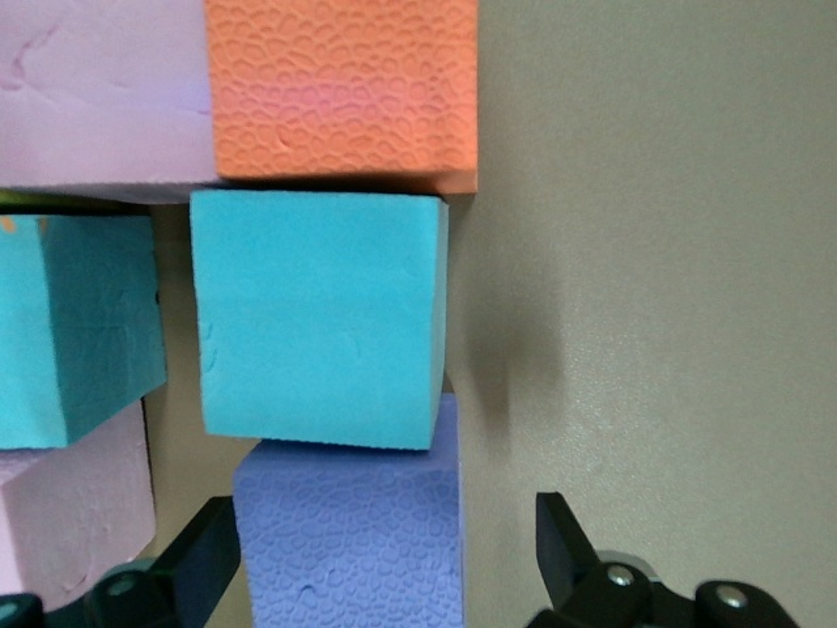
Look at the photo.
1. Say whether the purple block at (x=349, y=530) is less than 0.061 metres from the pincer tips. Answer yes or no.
Yes.
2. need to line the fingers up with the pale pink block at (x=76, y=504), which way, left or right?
Left.
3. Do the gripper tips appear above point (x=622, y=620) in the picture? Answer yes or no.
Yes.
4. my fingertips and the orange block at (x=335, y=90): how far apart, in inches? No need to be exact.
5 inches.
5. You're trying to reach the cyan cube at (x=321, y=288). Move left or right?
Left.
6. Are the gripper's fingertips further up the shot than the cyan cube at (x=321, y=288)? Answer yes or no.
No.
